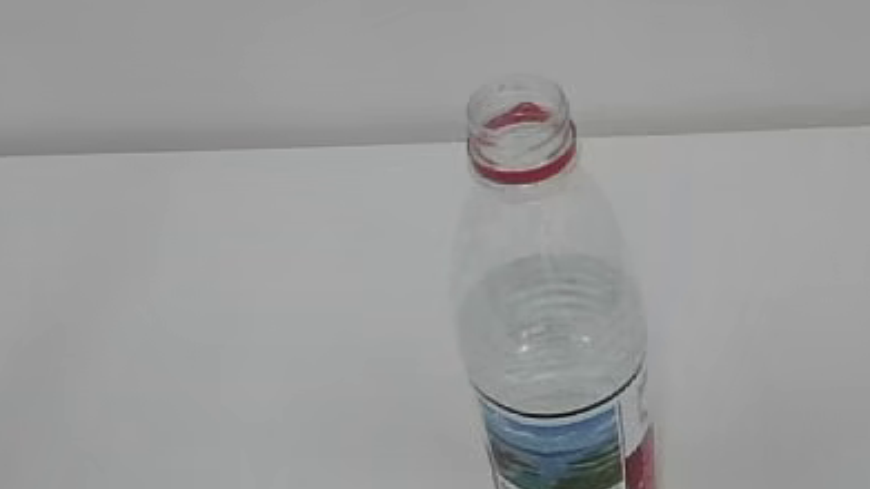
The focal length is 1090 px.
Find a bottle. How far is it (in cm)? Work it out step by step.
Pixel: (552, 332)
Edge pixels: (463, 354), (643, 324)
Apparent size = sqrt((643 - 463)^2 + (354 - 324)^2) = 182 px
Physical size: about 5.9 cm
Distance = focal length * physical size / apparent size = 1090 * 5.9 / 182 = 35.3 cm
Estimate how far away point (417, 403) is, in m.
0.523
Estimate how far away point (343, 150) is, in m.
0.669
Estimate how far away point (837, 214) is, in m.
0.575
